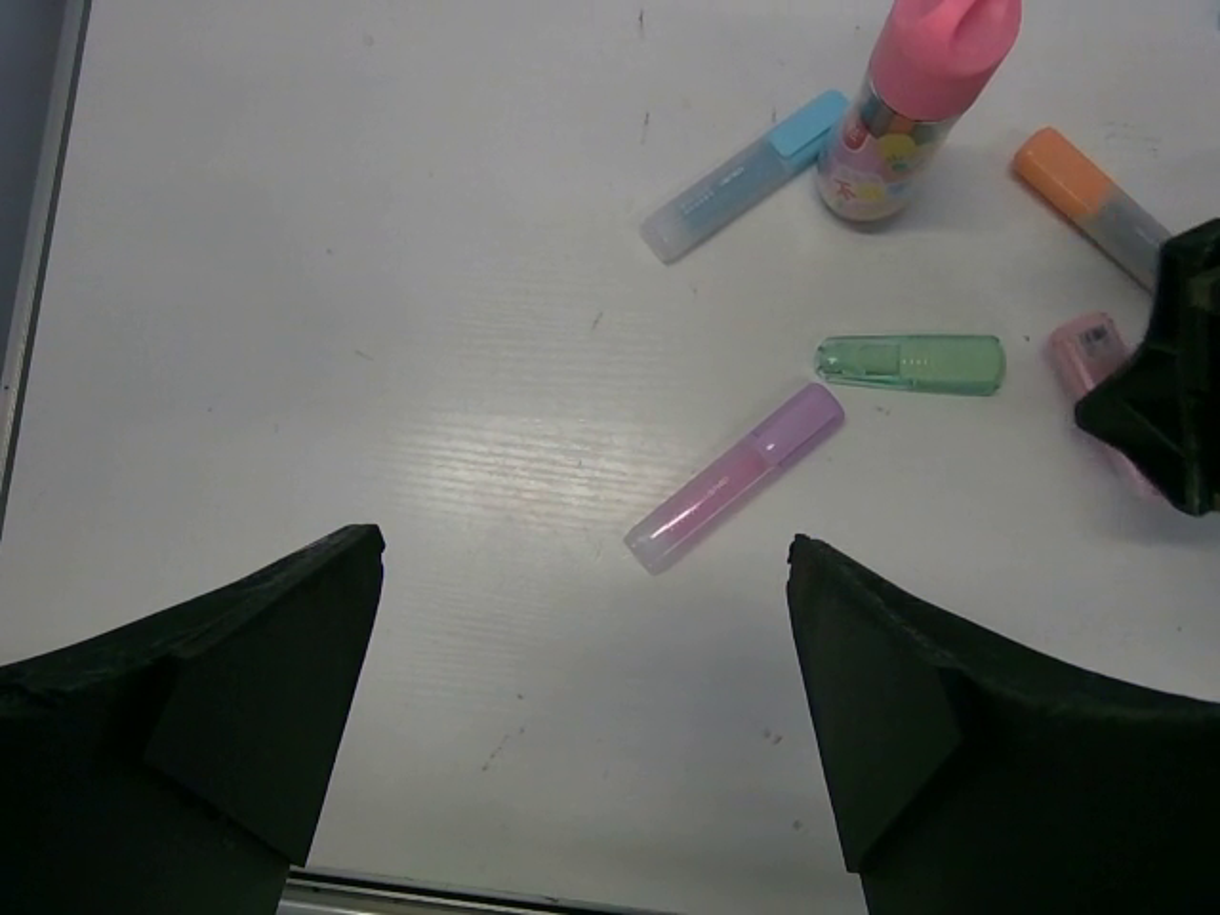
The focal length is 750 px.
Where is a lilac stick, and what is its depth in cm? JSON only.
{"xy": [732, 496], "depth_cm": 34.4}
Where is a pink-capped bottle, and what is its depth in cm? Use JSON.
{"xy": [914, 105], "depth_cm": 26.6}
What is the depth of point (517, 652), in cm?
35.2
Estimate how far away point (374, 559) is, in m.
0.148
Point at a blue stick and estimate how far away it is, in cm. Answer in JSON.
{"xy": [744, 172], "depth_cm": 35.7}
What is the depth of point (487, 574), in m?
0.356
